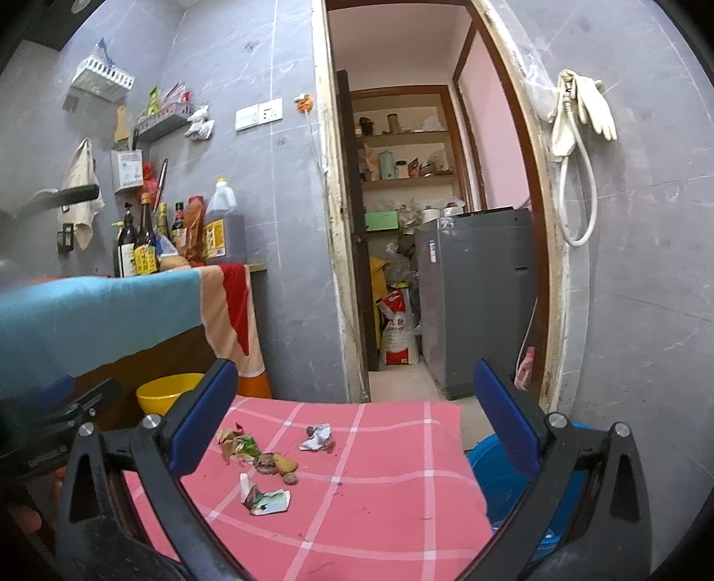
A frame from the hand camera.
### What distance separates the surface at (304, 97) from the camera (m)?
0.699 m

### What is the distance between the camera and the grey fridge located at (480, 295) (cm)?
107.8 cm

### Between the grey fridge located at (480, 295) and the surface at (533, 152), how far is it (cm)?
62.9 cm

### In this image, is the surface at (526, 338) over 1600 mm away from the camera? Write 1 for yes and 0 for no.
0

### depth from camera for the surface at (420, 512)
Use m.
0.178 m

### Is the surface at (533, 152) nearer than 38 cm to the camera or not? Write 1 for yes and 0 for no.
0

